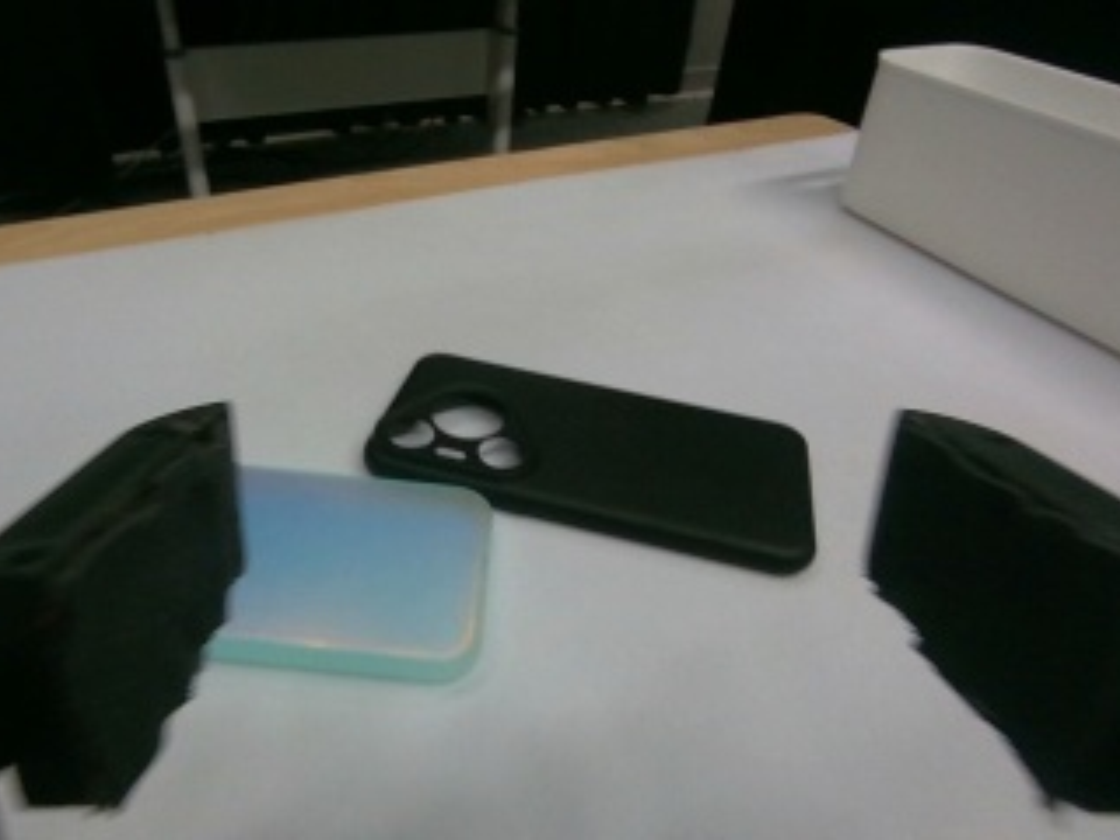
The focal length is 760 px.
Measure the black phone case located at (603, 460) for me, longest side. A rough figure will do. Around 6 inches.
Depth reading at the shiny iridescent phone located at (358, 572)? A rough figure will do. Around 9 inches.
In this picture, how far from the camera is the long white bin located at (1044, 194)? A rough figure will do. Around 15 inches.
